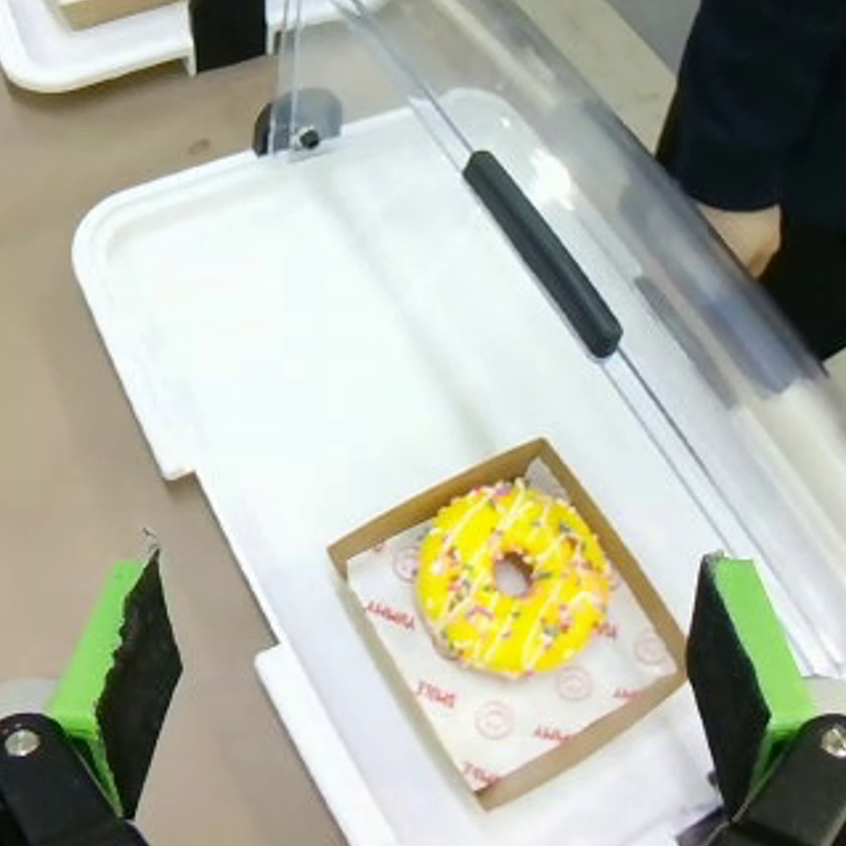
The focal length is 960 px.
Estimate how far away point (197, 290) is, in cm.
53.5
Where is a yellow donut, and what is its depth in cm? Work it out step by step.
Position in the image: (531, 632)
Opposite edges: (420, 578), (605, 578)
Size in the image = 605 - 420 = 185 px
Physical size: about 9.0 cm
Depth = focal length * physical size / size in the image = 960 * 9.0 / 185 = 46.7 cm
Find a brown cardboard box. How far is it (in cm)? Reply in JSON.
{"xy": [513, 465], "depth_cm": 47.7}
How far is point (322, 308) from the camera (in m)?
0.541
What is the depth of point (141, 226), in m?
0.542
